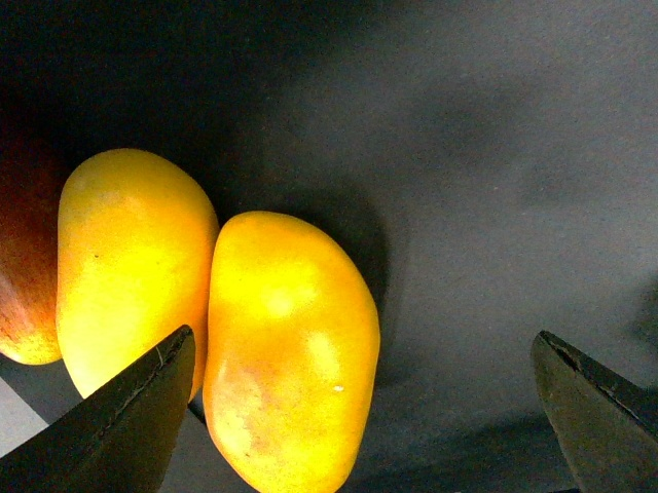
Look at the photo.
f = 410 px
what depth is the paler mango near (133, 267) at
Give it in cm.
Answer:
The paler mango near (133, 267) appears at a camera distance of 12.4 centimetres.
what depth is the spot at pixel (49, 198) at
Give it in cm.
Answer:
The spot at pixel (49, 198) appears at a camera distance of 15.3 centimetres.
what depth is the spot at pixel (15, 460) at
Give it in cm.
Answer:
The spot at pixel (15, 460) appears at a camera distance of 6.0 centimetres.
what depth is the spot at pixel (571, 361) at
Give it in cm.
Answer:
The spot at pixel (571, 361) appears at a camera distance of 8.7 centimetres.
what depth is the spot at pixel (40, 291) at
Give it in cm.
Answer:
The spot at pixel (40, 291) appears at a camera distance of 15.0 centimetres.
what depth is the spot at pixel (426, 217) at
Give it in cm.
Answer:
The spot at pixel (426, 217) appears at a camera distance of 14.5 centimetres.
